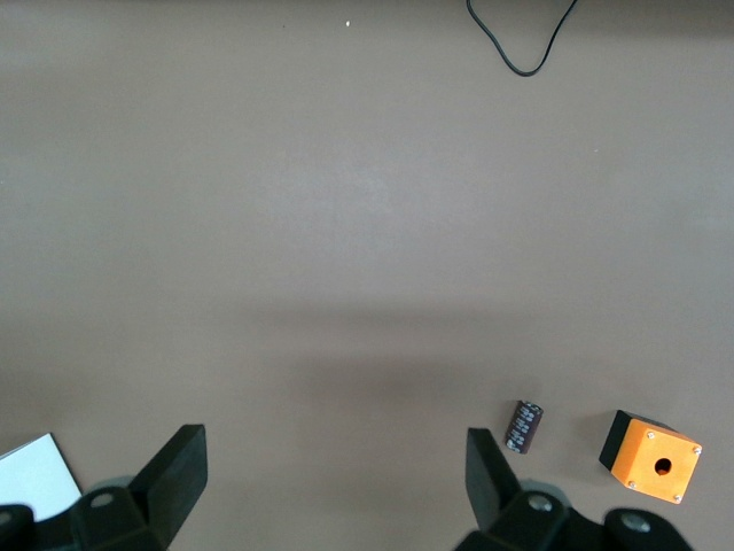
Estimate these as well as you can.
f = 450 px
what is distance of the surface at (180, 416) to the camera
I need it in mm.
594 mm.
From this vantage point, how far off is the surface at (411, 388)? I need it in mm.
589 mm.
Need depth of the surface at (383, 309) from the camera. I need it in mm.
580 mm.
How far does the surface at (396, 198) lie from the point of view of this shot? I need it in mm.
569 mm.
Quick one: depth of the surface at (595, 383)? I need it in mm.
587 mm.
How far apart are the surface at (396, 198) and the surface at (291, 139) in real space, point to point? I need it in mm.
152 mm.
